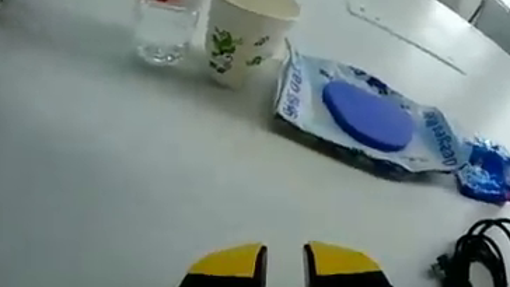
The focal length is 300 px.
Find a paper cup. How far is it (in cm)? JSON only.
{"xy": [254, 13], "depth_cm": 19.6}
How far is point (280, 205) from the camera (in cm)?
19.9
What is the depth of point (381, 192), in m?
0.240
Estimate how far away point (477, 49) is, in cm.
77.1
